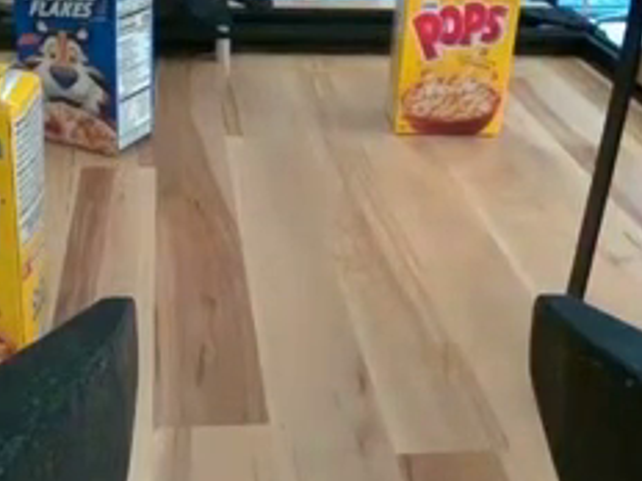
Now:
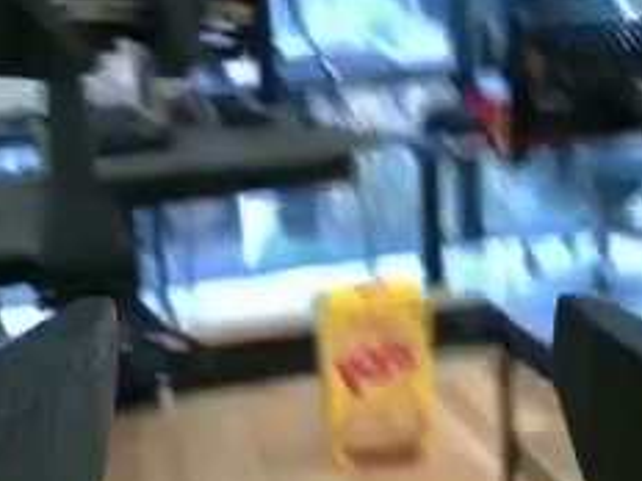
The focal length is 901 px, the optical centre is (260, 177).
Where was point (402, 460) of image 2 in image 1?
[467, 133]
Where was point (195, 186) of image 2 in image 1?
out of view
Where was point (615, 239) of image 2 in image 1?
out of view
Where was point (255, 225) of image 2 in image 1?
out of view
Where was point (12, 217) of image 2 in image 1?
out of view
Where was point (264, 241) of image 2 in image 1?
out of view
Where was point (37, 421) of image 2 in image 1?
on the gripper
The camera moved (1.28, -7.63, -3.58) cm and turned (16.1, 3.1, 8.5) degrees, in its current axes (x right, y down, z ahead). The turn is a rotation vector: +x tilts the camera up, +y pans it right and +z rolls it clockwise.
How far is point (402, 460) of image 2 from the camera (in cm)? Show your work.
Match in image 1: (467, 133)
Lens distortion: small
Without the rotation = (467, 133) rotated by (-16.1, -3.1, -8.5) degrees = (430, 361)
Shift in y = 361 - 460 = -99 px
Pixels from centre = 361 - 177 = 184 px
Depth = (focal length · move down - pixels from centre · move ahead) / shift = (901 · (-7.63) - 184 · (-3.58)) / (-99) = (-6874.63 - (-658.72)) / (-99) = -6215.91 / (-99) = 62.8 cm
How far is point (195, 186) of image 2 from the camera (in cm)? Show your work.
Match in image 1: out of view, so can't triangulate
Depth by eye ≈ 116.3 cm
